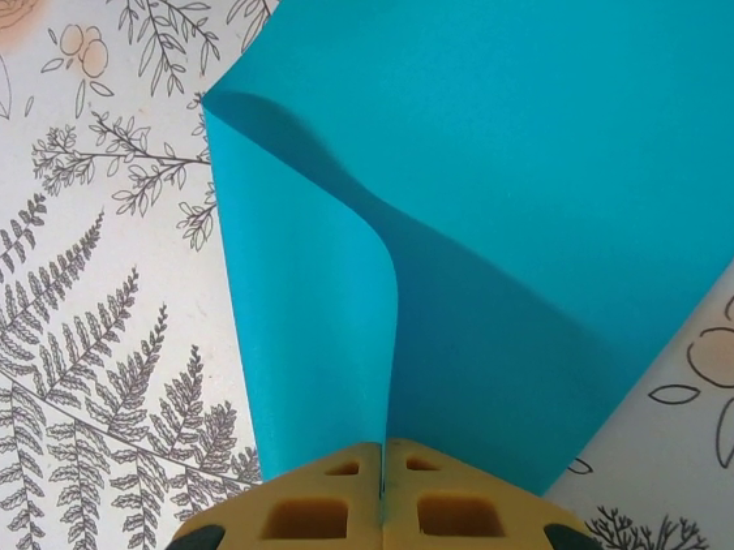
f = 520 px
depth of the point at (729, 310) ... 77 mm.
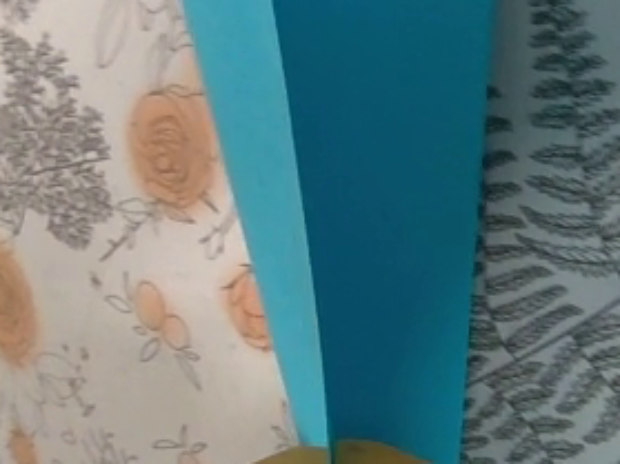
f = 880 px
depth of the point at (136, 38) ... 190 mm.
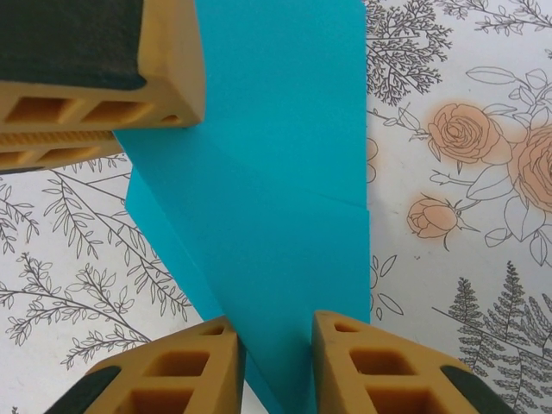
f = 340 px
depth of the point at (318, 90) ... 131 mm.
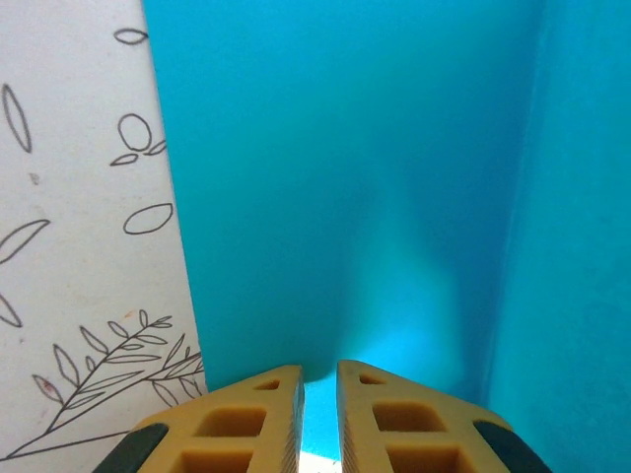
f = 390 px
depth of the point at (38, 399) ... 64 mm.
